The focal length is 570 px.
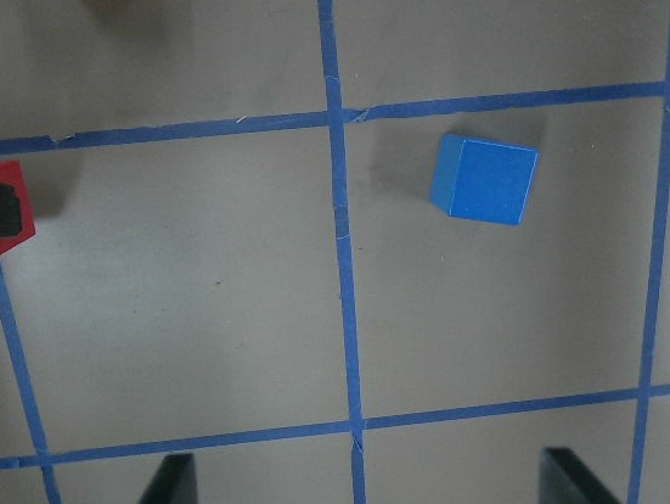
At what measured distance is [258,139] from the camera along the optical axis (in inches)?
15.12

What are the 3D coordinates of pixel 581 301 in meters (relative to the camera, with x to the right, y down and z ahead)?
(0.190, 0.038, 0.439)

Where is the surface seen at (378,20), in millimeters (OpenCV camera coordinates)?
(28, -151, 371)

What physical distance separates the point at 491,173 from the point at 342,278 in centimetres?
13.0

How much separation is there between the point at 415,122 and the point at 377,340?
0.163 meters

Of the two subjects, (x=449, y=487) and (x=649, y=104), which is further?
(x=449, y=487)

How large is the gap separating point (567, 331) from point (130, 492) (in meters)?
0.370

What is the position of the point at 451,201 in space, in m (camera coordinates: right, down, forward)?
(0.073, -0.032, 0.357)

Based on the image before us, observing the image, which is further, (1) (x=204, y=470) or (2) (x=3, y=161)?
(1) (x=204, y=470)

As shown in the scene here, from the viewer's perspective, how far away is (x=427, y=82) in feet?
1.261

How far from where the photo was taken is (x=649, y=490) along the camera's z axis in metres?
0.494

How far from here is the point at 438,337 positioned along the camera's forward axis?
436 mm

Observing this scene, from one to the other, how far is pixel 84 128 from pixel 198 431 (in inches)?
9.44

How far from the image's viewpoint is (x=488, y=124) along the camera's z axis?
396 millimetres

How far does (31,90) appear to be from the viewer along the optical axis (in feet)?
1.190

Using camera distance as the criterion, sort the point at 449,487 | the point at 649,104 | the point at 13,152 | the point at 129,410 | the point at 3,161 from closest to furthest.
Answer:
the point at 3,161 < the point at 13,152 < the point at 649,104 < the point at 129,410 < the point at 449,487

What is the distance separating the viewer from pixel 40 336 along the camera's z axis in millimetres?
407

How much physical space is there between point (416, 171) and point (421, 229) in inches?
1.67

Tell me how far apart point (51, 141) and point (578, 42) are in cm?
35.9

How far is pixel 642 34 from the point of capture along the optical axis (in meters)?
0.389

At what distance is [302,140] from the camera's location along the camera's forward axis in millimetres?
387

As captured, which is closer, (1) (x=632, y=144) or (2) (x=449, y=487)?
(1) (x=632, y=144)

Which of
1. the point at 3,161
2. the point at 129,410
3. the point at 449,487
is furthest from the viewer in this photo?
the point at 449,487
